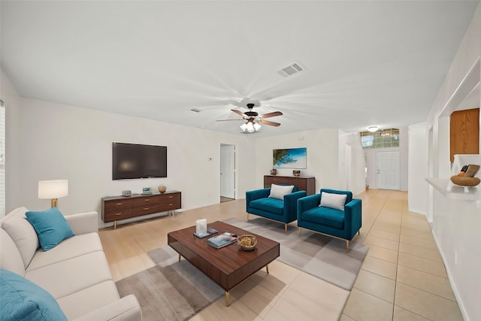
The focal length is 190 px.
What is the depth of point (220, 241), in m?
2.362
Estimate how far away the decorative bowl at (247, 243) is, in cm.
214.5
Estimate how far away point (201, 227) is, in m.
2.570
